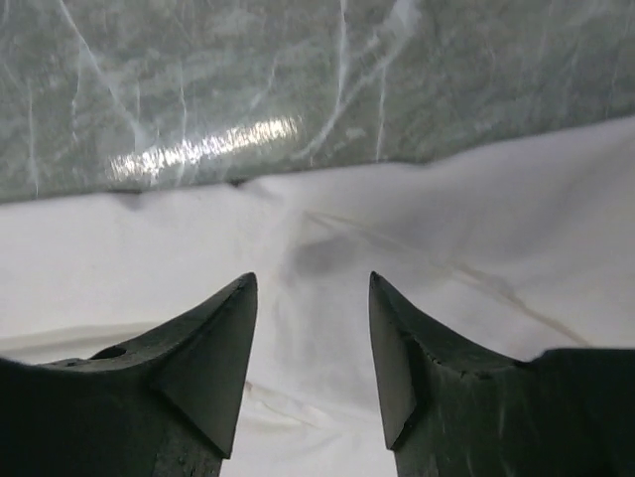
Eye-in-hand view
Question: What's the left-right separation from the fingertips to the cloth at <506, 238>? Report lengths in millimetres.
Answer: right: 94mm

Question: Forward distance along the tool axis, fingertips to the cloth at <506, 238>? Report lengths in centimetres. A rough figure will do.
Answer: approximately 4cm

